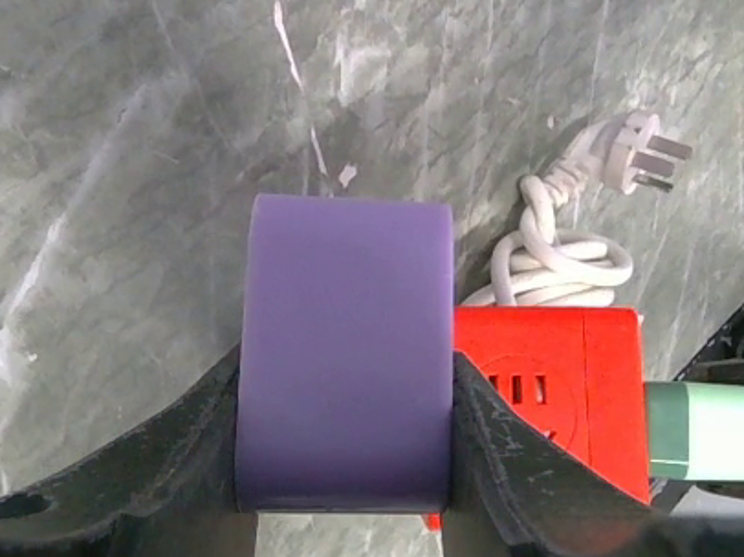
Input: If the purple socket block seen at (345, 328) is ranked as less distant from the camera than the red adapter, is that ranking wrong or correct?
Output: correct
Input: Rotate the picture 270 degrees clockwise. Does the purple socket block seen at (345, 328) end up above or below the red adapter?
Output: below
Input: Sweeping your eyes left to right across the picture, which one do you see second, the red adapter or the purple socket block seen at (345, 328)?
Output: the red adapter
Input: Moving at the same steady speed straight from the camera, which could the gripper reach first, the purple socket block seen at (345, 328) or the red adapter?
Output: the purple socket block
